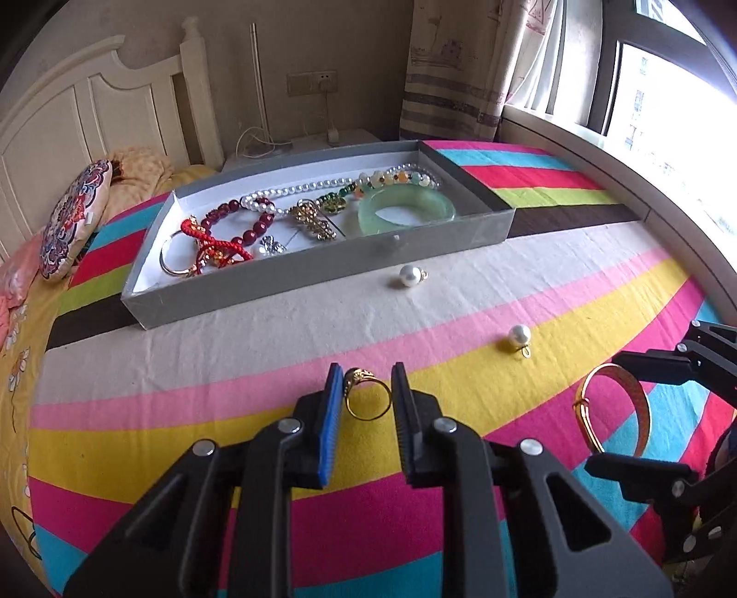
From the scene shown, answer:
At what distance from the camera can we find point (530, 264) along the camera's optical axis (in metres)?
0.198

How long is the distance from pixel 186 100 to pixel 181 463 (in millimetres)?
1038

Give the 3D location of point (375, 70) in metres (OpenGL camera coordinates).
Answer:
(0.030, 0.842, -0.769)

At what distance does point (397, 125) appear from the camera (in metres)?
0.961

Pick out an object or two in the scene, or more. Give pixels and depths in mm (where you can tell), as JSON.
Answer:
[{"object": "grey tray", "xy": [322, 272], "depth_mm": 176}, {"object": "window ledge", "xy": [621, 175]}, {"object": "green jade bangle", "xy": [406, 209]}, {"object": "patterned cushion", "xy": [74, 221]}, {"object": "white headboard", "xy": [92, 120]}, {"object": "gold ring", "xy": [363, 395]}]

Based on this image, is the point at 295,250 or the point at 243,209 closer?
the point at 295,250

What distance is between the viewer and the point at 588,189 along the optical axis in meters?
0.326

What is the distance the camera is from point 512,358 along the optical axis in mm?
146

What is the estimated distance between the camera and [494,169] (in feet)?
1.065

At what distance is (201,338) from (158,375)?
0.039m

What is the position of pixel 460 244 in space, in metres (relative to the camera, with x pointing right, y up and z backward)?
(0.069, 0.044, -0.198)

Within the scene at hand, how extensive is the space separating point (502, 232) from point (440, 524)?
0.203m

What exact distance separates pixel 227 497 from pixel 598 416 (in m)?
0.185

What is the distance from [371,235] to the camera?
0.546 feet

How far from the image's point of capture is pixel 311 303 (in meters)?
0.173

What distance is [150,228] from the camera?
7.36 inches

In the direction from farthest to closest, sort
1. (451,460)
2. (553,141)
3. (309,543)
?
(553,141)
(309,543)
(451,460)

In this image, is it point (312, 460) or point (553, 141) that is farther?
point (553, 141)
